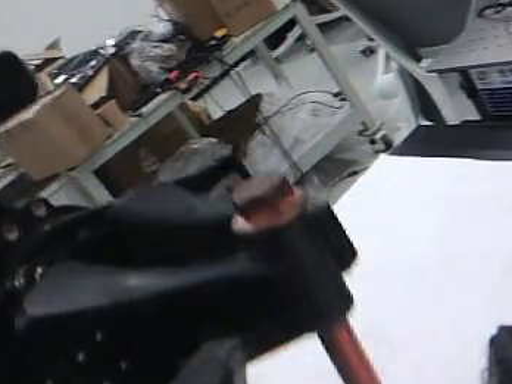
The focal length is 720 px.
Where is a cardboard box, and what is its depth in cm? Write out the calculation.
Pixel: (58, 133)
Opposite edges: (19, 163), (87, 105)
Size in pixels = √((87 - 19)² + (163 - 105)²) = 89 px
True size ≈ 24.8 cm
Depth = focal length × true size / size in pixels = 720 × 24.8 / 89 = 200.6 cm
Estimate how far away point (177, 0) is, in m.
2.215
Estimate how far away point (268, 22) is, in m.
2.199
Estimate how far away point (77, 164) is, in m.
1.987
